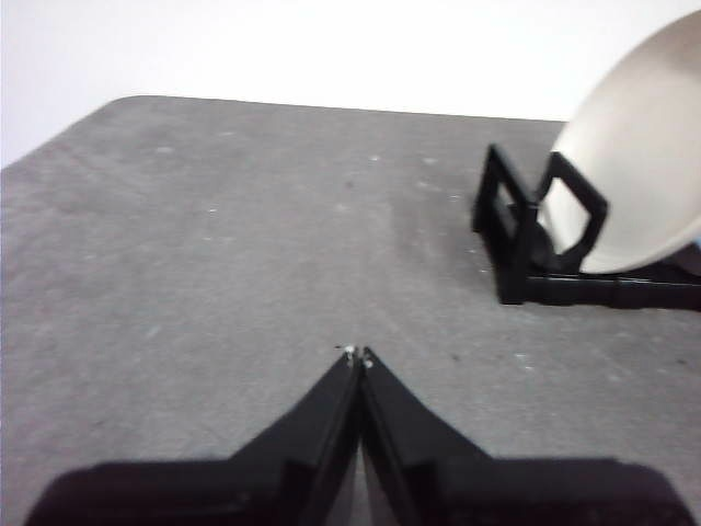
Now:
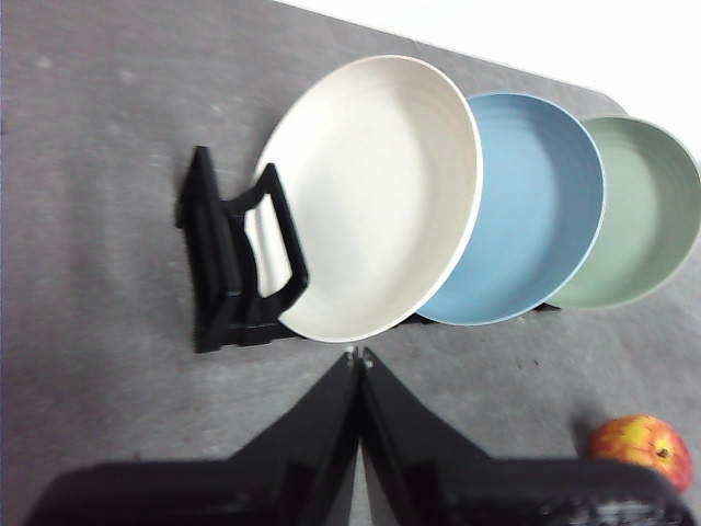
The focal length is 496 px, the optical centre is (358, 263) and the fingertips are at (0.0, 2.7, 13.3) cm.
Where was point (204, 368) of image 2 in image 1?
[509, 312]
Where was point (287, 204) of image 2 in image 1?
[578, 170]
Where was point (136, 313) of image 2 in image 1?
[446, 275]
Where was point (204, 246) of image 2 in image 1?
[499, 221]
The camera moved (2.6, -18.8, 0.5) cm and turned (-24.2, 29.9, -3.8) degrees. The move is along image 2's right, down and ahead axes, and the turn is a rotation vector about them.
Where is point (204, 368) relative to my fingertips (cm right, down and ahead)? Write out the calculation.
In image 1: (509, 312)
Lens distortion: small
Without the rotation = (509, 312) rotated by (24.2, -29.9, 3.8) degrees = (244, 94)
Disparity in y = 94 - 368 = -274 px
Pixels from centre = 94 - 263 = -169 px
Depth = (focal length * move down - pixels from centre * move ahead) / disparity = (496 * (-18.8) - (-169) * 0.5) / (-274) = (-9324.8 - (-84.5)) / (-274) = -9240.3 / (-274) = 33.7 cm
Right of the camera = (x - centre x) * depth / focal length = (204 - 358) * 33.7 / 496 = -10.5 cm
Down from the camera = (y - centre y) * depth / focal length = (368 - 263) * 33.7 / 496 = 7.1 cm
Offset = (right, down, depth) - fingertips = (-10.5, 7.1, 33.7) - (0.0, 2.7, 13.3) = (-10.5, 4.4, 20.4) cm
Between the fingers? no
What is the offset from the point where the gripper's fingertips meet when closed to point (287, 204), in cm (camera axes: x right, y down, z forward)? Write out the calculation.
In image 1: (578, 170)
Lens distortion: small
Without the rotation = (578, 170) rotated by (24.2, -29.9, 3.8) degrees = (329, -55)
Disparity in y = -55 - 204 = -259 px
Pixels from centre = -55 - 263 = -318 px
Depth = (focal length * move down - pixels from centre * move ahead) / disparity = (496 * (-18.8) - (-318) * 0.5) / (-259) = (-9324.8 - (-159)) / (-259) = -9165.8 / (-259) = 35.4 cm
Right of the camera = (x - centre x) * depth / focal length = (287 - 358) * 35.4 / 496 = -5.1 cm
Down from the camera = (y - centre y) * depth / focal length = (204 - 263) * 35.4 / 496 = -4.2 cm
Offset = (right, down, depth) - fingertips = (-5.1, -4.2, 35.4) - (0.0, 2.7, 13.3) = (-5.1, -6.9, 22.1) cm
Between the fingers? no
